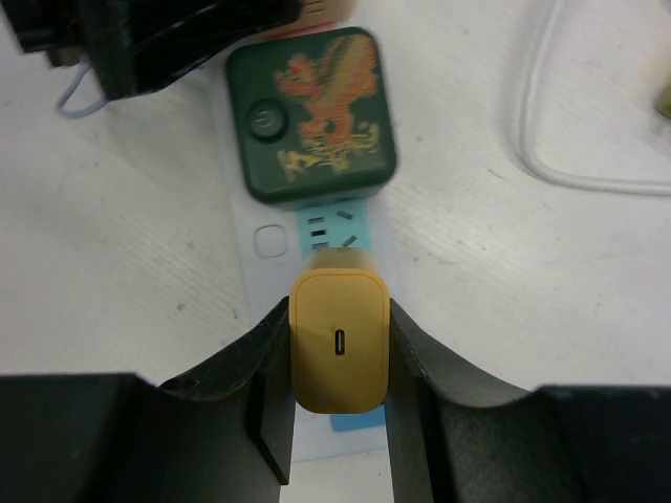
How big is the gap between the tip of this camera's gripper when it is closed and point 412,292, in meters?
0.095

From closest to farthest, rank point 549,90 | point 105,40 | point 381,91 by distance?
point 105,40, point 381,91, point 549,90

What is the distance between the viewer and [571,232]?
0.234m

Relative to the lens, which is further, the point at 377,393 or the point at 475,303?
the point at 475,303

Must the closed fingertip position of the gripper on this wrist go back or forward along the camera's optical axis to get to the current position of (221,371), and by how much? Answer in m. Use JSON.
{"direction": "back", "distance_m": 0.068}

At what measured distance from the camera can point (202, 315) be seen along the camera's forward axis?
23.4 cm

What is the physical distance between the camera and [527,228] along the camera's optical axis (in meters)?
0.234

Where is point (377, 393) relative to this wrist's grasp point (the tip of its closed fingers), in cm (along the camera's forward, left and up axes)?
(-3.2, -1.1, -2.1)

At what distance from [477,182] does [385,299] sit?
0.471 ft

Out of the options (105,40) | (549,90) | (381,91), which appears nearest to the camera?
(105,40)

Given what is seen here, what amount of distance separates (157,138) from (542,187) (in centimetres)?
21.9

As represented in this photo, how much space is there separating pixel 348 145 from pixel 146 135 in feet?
0.479

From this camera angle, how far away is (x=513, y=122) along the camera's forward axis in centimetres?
23.1

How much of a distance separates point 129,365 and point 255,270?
0.091 m

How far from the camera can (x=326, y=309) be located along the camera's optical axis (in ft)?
0.376

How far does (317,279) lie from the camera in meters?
0.113

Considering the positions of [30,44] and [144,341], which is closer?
[30,44]

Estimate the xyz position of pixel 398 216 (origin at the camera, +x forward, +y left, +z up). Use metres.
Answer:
(0.233, -0.031, 0.024)

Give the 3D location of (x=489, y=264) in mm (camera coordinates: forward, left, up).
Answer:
(234, -83, -4)

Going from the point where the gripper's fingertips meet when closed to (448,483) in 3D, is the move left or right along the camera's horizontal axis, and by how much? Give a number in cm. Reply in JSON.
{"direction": "right", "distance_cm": 1.9}

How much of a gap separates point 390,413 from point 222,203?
0.511 ft

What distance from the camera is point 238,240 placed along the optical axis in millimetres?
232

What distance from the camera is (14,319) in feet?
0.768

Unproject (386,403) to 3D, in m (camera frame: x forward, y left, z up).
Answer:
(0.134, -0.014, -0.048)

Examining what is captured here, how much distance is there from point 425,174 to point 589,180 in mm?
93

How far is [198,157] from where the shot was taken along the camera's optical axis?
23.1 centimetres

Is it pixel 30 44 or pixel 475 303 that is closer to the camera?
pixel 30 44
